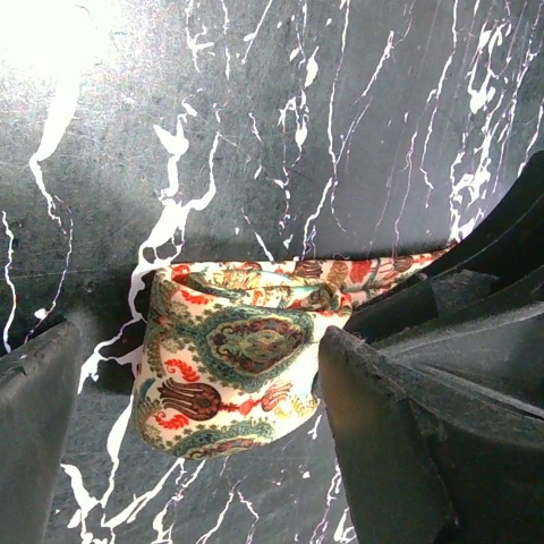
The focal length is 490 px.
Input: Tell me if the tool tip is pointed at the cloth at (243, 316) with no more than 3cm of miss. (Y/N)
Output: Y.
